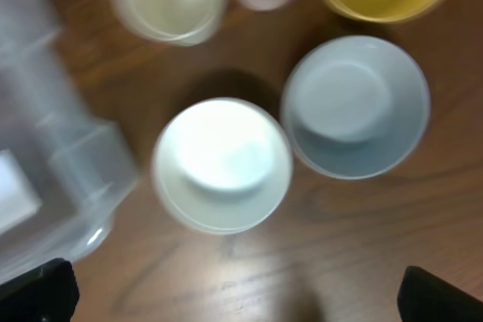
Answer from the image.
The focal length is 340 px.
Along the gripper's pointing direction, how far is the fingertip plane from the yellow bowl located at (x=394, y=2), in cm? A rough figure will do. -> Moving straight along its axis, the tool tip reaches the level of the yellow bowl located at (x=394, y=2) after 27 centimeters.
Operator question: is the yellow bowl located at (x=394, y=2) to the gripper's left in this view? (Y/N) -> N.
